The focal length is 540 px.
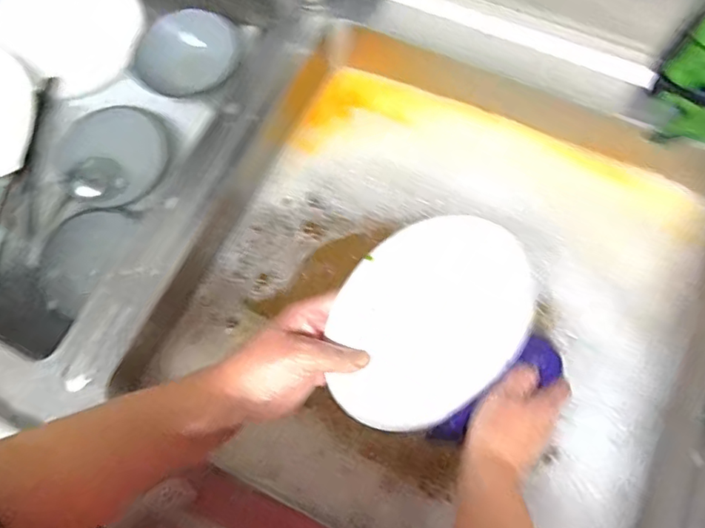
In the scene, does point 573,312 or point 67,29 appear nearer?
point 573,312

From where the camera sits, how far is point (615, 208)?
0.64 m

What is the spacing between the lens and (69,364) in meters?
0.51

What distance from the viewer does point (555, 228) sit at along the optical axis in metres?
0.66

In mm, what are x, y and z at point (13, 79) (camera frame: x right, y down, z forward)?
(-442, -241, 688)

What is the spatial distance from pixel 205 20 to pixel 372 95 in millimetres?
231

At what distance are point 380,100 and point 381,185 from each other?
110 millimetres

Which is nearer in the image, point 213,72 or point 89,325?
point 89,325

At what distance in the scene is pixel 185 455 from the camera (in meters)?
0.39

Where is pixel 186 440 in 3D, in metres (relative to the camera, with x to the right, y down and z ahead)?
(-0.121, 0.128, 0.386)

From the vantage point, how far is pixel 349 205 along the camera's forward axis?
666 millimetres

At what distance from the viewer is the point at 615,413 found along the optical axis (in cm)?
56.2

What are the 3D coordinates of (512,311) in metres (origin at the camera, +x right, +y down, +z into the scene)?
(0.142, 0.042, 0.483)

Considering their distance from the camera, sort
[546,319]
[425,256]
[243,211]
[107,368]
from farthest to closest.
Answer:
[243,211] > [546,319] > [107,368] > [425,256]

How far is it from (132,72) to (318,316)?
45.8 centimetres

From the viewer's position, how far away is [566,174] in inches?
26.16

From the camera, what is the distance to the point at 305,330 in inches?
16.00

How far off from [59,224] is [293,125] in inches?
11.99

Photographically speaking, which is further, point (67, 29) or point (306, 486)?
point (67, 29)

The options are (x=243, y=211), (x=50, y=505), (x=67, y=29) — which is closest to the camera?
(x=50, y=505)

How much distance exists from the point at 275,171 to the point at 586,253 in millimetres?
385

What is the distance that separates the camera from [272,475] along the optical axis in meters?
0.54

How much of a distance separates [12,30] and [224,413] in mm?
629
